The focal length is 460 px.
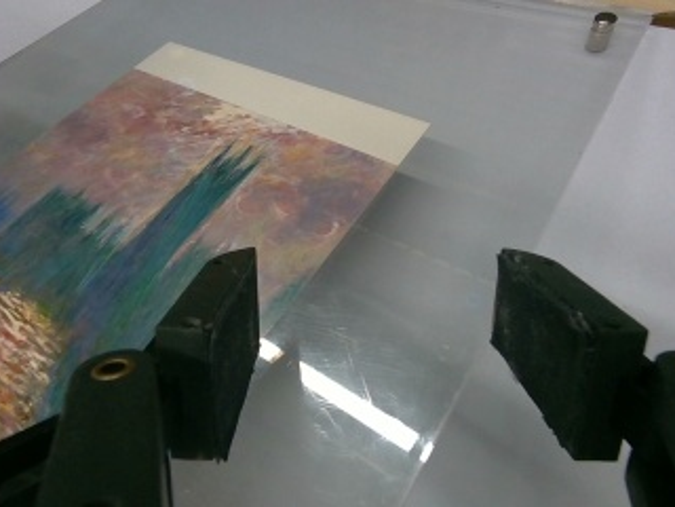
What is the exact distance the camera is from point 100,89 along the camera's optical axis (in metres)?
0.243

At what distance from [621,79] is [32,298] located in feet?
0.704

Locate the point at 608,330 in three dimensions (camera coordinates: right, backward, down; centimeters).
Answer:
(3.9, -6.6, 1.1)

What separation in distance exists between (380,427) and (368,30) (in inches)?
6.94

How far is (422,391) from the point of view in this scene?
0.460 feet

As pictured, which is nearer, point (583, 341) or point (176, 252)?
point (583, 341)

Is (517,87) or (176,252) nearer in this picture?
(176,252)

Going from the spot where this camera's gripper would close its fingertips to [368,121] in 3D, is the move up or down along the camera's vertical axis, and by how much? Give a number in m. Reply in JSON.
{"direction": "up", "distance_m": 0.052}

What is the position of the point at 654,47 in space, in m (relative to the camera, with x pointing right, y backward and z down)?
(0.123, -0.175, -0.080)

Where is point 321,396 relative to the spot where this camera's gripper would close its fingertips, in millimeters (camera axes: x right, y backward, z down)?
(-14, -34, 39)

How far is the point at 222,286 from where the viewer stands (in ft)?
0.259

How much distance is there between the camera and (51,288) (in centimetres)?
13.1

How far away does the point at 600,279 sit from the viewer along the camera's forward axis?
0.143 m

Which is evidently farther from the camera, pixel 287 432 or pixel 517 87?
pixel 517 87

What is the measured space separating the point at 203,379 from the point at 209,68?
0.520 ft

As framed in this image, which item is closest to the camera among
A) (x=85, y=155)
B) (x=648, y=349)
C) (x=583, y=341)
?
(x=583, y=341)

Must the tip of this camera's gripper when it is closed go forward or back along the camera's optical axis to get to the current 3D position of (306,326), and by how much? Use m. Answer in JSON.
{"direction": "forward", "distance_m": 0.046}

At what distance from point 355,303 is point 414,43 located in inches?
4.92

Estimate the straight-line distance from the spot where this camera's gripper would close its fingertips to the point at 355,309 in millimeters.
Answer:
46

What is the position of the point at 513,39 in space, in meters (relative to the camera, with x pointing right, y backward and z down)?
(0.075, -0.194, -0.091)

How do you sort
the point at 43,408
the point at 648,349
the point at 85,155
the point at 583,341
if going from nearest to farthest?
the point at 583,341
the point at 43,408
the point at 648,349
the point at 85,155

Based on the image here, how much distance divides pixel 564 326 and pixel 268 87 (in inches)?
5.59

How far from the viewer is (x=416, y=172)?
0.175 m

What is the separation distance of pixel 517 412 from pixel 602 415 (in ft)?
0.220

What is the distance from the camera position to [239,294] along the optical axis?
80 mm

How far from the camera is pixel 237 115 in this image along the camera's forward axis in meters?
0.167

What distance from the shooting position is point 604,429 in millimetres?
70
